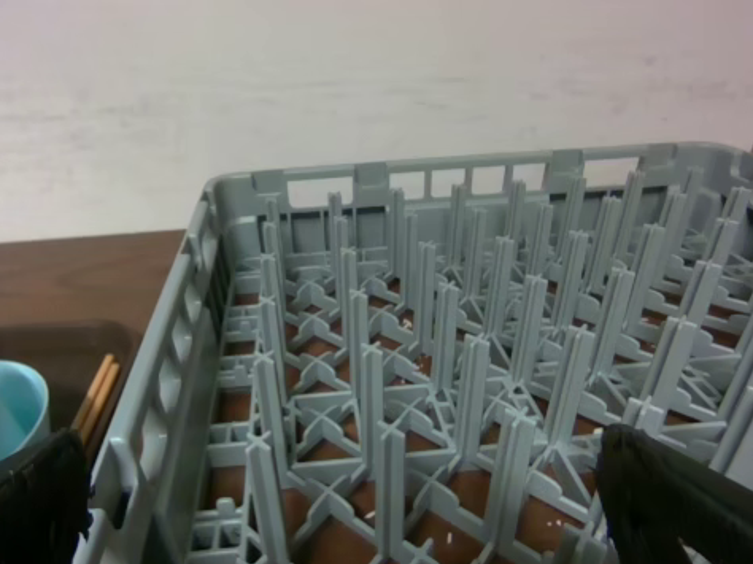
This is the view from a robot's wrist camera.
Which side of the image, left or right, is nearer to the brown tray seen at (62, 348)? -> Left.
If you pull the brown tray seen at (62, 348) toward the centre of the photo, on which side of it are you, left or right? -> Right.
